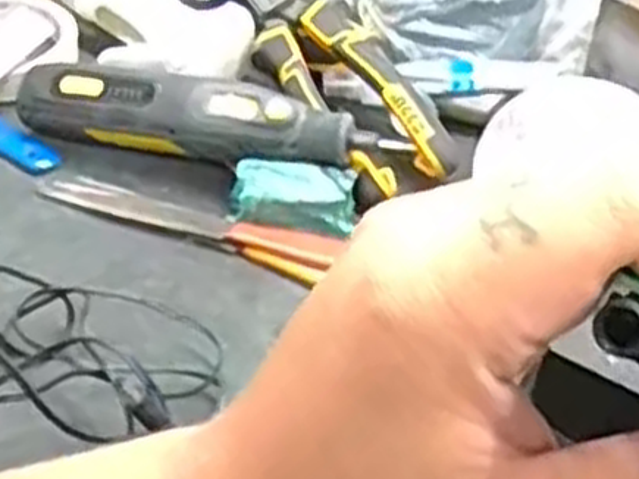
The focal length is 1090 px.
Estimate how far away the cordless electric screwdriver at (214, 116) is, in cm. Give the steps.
Edges: (17, 93), (409, 148)
True span across the view ≈ 19.5 cm
Apparent span = √((409 - 17)² + (148 - 93)²) = 396 px
Depth = focal length × true span / apparent span = 1090 × 19.5 / 396 = 53.7 cm
